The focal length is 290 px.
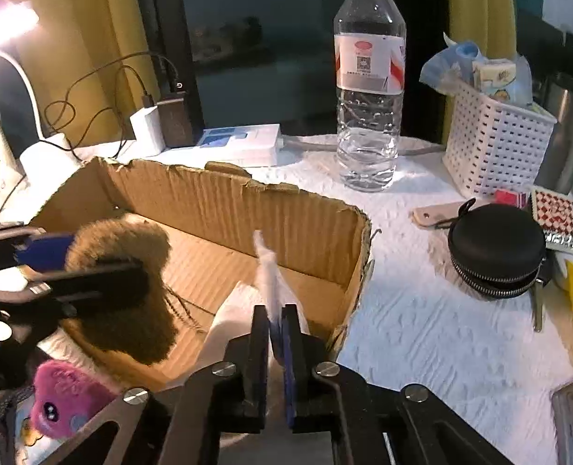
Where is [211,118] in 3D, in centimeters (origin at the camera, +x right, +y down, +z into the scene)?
(-21.0, -32.3, 74.8)

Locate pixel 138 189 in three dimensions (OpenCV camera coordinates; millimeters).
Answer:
(-134, -40, 233)

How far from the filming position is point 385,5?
16.8cm

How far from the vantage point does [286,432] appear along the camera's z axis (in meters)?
0.130

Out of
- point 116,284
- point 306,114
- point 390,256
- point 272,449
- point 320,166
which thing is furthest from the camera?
point 306,114

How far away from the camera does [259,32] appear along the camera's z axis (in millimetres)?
623

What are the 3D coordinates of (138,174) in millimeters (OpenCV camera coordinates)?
(-127, -51, 220)

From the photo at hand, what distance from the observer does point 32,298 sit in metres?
0.063

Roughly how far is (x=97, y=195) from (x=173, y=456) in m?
0.270

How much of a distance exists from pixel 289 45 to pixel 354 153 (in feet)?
1.988

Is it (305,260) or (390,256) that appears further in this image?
(390,256)

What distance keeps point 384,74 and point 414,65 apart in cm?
77.1

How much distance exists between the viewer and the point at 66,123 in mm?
427

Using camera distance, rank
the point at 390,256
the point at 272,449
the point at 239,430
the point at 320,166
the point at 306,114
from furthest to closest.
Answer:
the point at 306,114 → the point at 320,166 → the point at 390,256 → the point at 272,449 → the point at 239,430

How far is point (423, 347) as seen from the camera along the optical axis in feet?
0.525

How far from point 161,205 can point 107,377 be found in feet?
0.489

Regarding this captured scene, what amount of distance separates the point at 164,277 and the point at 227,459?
0.144 metres

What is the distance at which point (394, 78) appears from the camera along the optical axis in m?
0.199

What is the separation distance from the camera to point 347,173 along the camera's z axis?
28.6 centimetres

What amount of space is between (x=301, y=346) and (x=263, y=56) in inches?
30.84

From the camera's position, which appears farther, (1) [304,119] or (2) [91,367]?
(1) [304,119]

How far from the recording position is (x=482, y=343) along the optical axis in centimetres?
15.3
